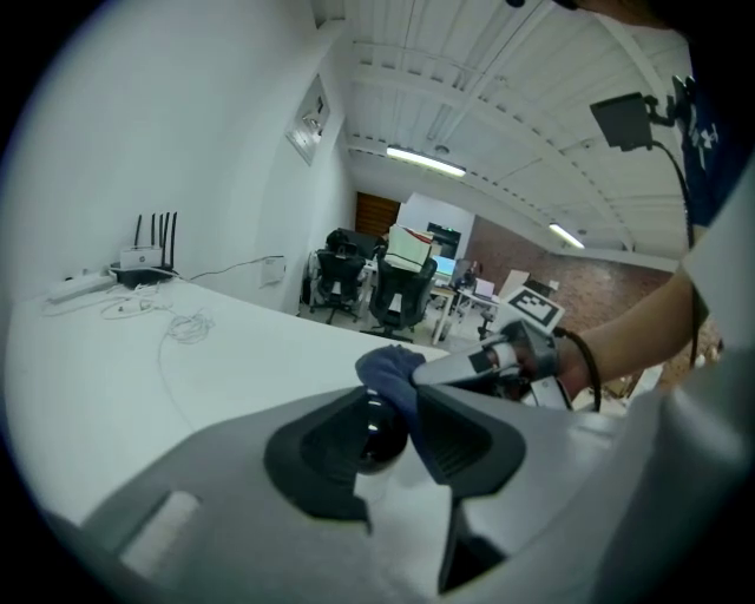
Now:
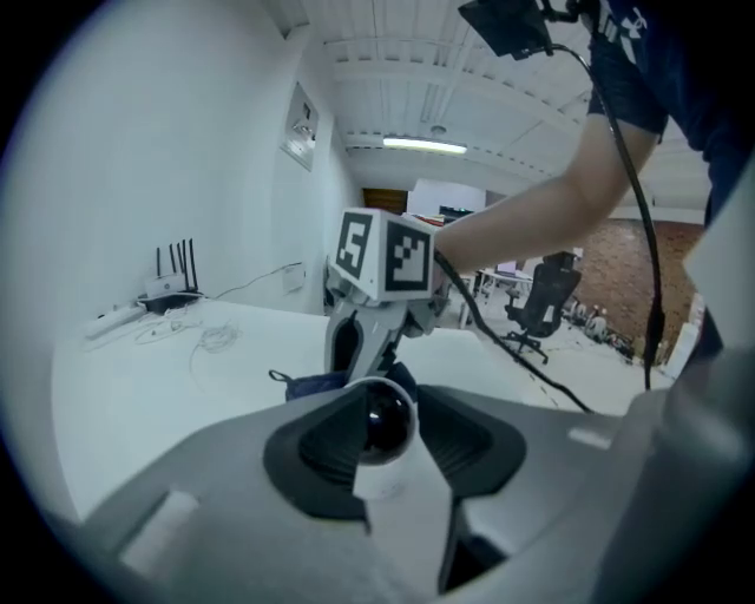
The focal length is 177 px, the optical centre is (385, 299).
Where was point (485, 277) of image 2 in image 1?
[462, 298]
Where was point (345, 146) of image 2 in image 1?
[348, 147]
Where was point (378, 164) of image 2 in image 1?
[377, 171]
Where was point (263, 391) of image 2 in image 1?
[235, 395]
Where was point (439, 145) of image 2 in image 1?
[439, 164]
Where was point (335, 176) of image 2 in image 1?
[333, 175]
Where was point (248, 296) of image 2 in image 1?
[223, 283]
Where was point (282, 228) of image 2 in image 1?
[271, 218]
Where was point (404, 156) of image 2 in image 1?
[403, 168]
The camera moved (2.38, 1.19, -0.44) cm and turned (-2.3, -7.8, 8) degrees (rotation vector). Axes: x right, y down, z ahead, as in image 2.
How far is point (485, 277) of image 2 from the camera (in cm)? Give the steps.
Match in image 1: (462, 298)
Lens distortion: too large to triangulate
Depth ≈ 235.2 cm
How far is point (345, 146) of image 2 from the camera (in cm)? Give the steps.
Match in image 1: (348, 147)
Lens distortion: too large to triangulate
Depth ≈ 254.8 cm
